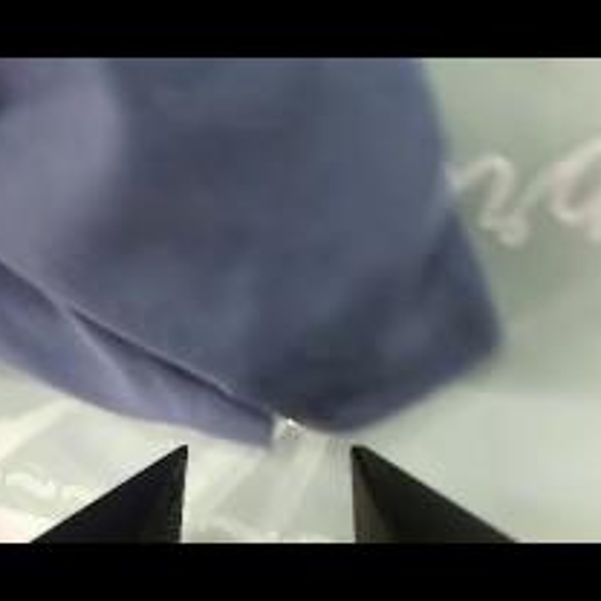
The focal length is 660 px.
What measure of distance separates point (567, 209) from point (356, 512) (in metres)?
0.099

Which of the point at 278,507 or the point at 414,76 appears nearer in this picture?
the point at 414,76

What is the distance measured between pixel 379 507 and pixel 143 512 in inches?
2.29

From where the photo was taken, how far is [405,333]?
171 mm

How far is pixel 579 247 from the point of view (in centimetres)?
14.3

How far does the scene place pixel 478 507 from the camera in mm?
183

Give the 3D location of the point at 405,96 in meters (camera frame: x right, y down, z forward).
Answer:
(0.022, -0.043, 0.145)

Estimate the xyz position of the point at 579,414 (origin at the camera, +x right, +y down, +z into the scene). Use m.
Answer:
(0.066, 0.027, 0.159)

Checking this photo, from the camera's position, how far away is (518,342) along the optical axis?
15.9 centimetres

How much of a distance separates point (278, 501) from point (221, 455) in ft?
0.083

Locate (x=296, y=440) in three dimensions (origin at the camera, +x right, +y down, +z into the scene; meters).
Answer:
(-0.001, 0.044, 0.206)

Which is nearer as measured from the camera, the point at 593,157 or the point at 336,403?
the point at 593,157

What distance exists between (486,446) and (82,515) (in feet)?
0.337

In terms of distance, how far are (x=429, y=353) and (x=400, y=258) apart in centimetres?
2.7

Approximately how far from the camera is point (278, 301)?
0.599 ft

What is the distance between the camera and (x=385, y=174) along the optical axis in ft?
0.507

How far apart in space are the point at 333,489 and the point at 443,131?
0.117 meters

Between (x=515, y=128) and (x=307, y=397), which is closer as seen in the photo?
(x=515, y=128)

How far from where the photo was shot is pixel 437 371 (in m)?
0.172

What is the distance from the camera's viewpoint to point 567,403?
0.159 meters

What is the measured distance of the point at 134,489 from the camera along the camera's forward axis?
15.2cm
